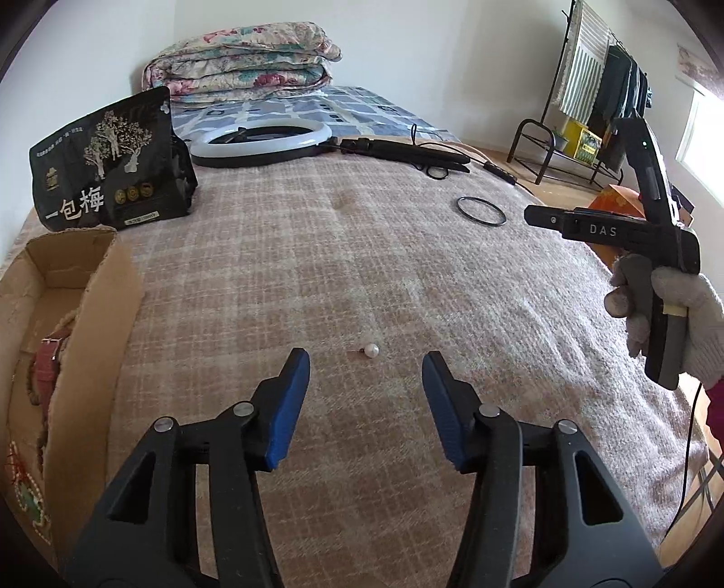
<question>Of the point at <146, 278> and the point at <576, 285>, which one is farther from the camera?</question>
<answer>the point at <576, 285></answer>
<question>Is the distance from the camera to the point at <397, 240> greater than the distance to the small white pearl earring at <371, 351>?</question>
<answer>yes</answer>
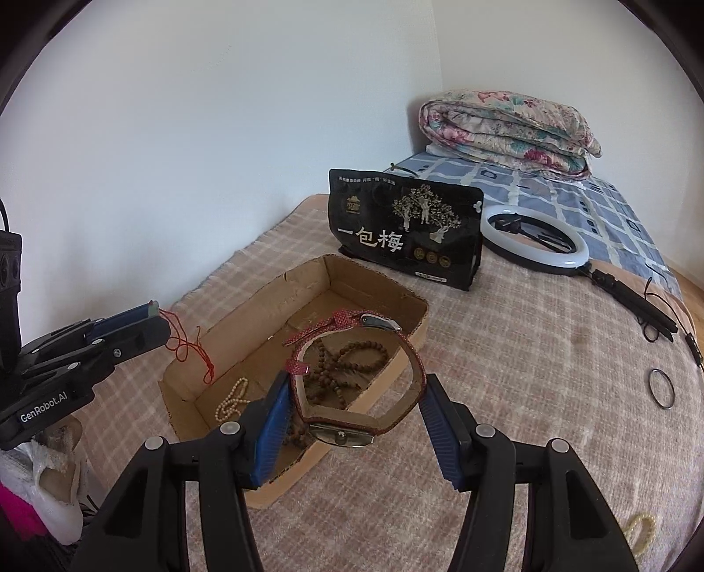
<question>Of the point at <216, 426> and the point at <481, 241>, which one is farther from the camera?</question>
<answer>the point at <481, 241></answer>
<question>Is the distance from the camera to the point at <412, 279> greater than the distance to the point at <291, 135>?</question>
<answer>no</answer>
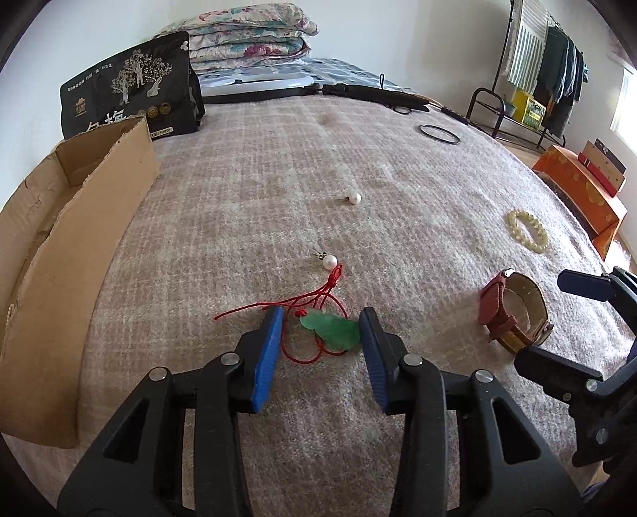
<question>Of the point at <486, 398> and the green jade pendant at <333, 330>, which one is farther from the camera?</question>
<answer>the green jade pendant at <333, 330></answer>
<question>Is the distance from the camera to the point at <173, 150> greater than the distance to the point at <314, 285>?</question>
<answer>yes</answer>
